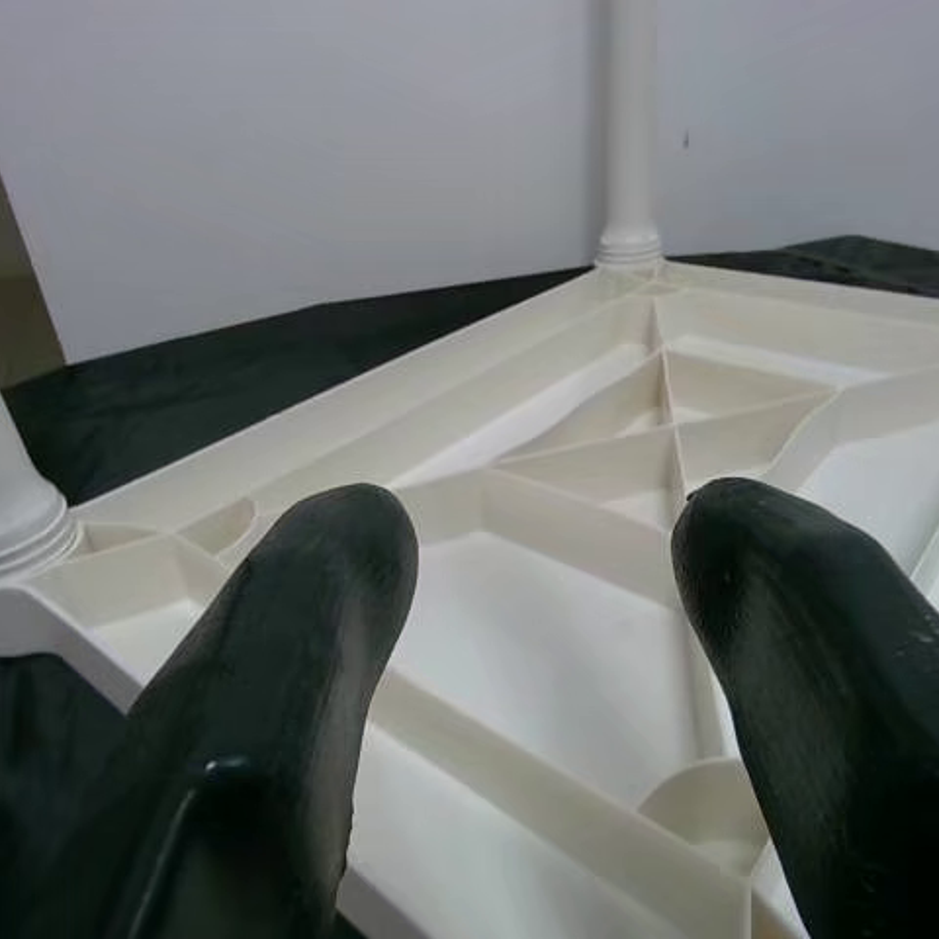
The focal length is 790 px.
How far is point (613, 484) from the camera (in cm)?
31.7
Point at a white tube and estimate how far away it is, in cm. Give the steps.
Pixel: (632, 239)
Edge pixels: (607, 134), (656, 134)
Size in the image = 656 − 607 = 49 px
True size ≈ 3.5 cm
Distance = focal length × true size ÷ size in the image = 790 × 3.5 ÷ 49 = 56.4 cm
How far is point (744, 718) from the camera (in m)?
0.09
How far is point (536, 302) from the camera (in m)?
0.48
